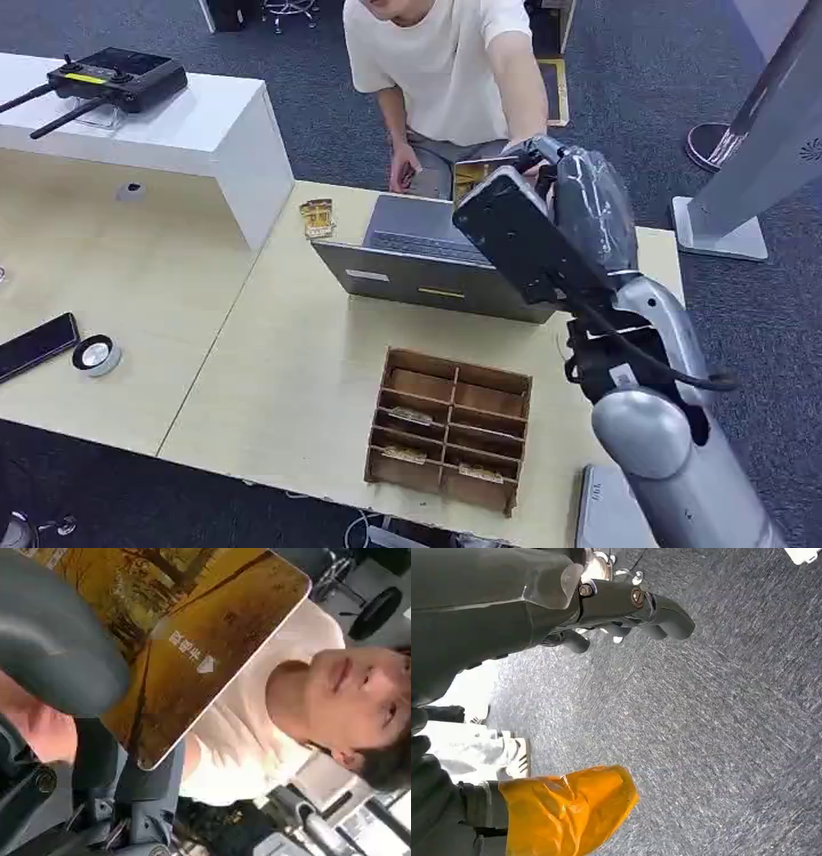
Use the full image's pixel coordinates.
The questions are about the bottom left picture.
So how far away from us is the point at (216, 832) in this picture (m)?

It's 2.041 m away.

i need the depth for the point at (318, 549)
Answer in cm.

I'd estimate 295.7 cm.

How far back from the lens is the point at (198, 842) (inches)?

The depth is 81.9 in.

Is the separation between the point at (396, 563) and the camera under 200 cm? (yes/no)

No

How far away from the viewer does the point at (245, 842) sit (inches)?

Somewhere near 78.1 in.

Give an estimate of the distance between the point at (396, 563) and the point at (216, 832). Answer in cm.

I'd say 192.7 cm.

